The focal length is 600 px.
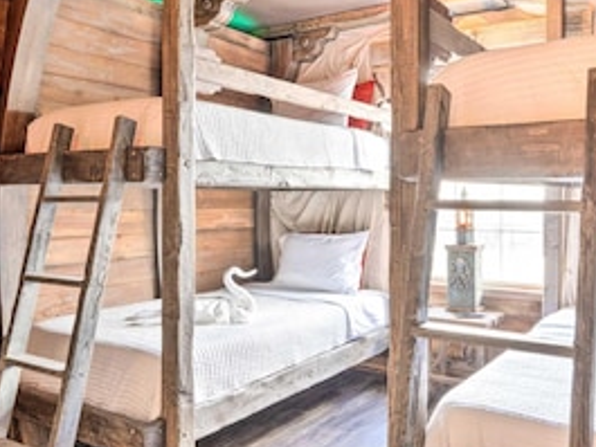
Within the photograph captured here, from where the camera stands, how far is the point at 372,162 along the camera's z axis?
3.58 meters

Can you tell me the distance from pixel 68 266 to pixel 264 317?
1024mm

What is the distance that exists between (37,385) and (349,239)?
2.08m

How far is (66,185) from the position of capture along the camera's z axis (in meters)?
2.73

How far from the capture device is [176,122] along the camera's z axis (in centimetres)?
226

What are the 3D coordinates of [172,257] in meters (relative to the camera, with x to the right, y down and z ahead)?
(-0.46, 0.12, 2.31)

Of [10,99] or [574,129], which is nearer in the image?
[574,129]

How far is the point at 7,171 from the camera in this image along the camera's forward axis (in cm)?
273

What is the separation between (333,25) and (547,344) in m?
3.21

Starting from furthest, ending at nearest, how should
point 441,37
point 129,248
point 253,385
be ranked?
point 129,248, point 253,385, point 441,37

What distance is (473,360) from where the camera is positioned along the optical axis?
3.70 m

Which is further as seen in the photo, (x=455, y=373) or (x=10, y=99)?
(x=455, y=373)

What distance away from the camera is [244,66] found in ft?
14.1

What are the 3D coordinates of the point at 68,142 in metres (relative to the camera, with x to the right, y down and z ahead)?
(-0.91, -0.33, 2.49)

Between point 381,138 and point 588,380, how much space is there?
2689 mm

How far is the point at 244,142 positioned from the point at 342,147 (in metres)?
0.82

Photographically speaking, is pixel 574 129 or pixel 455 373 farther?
pixel 455 373

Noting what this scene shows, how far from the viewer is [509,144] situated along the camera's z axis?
1.41 metres

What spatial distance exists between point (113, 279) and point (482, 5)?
257 centimetres

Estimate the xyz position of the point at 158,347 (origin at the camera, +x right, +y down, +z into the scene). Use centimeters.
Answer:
(-55, 49, 249)

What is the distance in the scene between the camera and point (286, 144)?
9.27ft

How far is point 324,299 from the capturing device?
3.65 meters

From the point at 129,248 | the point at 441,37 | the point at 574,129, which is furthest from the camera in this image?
the point at 129,248
